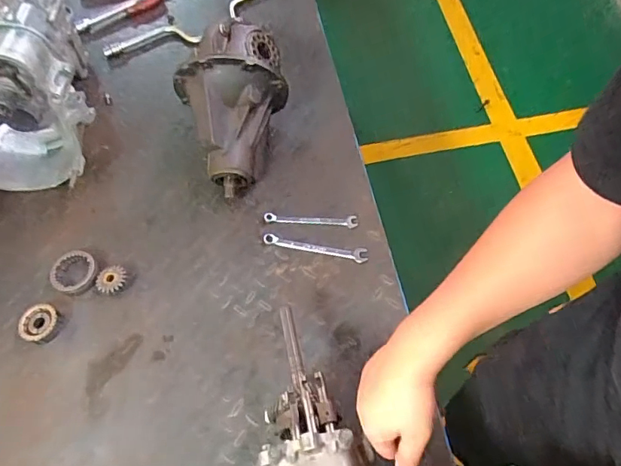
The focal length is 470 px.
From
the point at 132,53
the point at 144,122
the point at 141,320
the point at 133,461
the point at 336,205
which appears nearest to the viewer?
the point at 133,461

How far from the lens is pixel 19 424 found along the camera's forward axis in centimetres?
67.5

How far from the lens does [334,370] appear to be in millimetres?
681

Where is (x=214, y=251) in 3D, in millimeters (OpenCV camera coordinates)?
(-160, 30, 784)

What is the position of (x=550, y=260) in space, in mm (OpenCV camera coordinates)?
(198, 23, 389)

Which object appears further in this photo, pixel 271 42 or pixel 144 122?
pixel 144 122

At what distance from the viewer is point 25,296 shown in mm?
756

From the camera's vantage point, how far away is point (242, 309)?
0.736 m

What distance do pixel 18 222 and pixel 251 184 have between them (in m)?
0.414

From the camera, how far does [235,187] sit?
2.614 ft

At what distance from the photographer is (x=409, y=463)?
0.458 meters

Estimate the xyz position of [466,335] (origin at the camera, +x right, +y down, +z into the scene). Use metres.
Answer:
(0.140, 0.092, 0.425)

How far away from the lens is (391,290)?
2.377ft

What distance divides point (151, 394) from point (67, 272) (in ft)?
0.826

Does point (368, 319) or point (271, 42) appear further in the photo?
point (271, 42)

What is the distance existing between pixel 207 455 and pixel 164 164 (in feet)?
1.666

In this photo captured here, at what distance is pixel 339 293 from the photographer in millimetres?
736

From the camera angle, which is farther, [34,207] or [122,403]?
[34,207]

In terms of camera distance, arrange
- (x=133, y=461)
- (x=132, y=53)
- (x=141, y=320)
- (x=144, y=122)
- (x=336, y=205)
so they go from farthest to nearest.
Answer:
(x=132, y=53) → (x=144, y=122) → (x=336, y=205) → (x=141, y=320) → (x=133, y=461)

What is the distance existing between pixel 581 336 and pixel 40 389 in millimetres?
708

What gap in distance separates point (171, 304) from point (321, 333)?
0.794ft

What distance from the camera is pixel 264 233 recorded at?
0.786 meters

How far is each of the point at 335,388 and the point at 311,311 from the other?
120 mm
